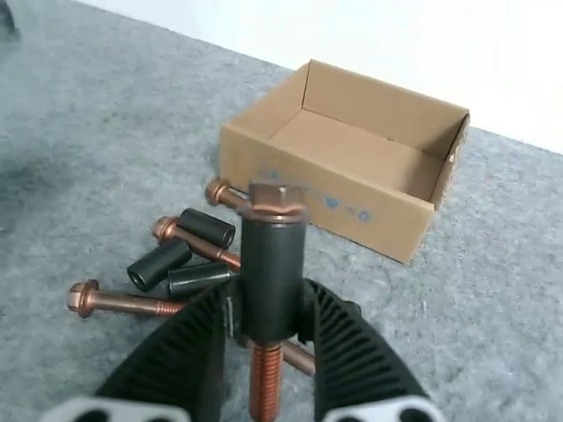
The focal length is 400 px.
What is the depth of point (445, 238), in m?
0.290
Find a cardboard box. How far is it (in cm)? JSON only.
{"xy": [368, 145], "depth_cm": 36.3}
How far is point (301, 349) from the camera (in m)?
0.209
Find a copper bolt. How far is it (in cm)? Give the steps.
Position in the image: (217, 191)
Endpoints: (209, 182), (235, 209)
Size in the image = √((235 − 209)² + (209 − 182)²) = 37 px
Real size ≈ 2.6 cm
Distance from the camera = focal length × real size ÷ size in the image = 400 × 2.6 ÷ 37 = 28.1 cm
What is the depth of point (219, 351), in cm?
9.9
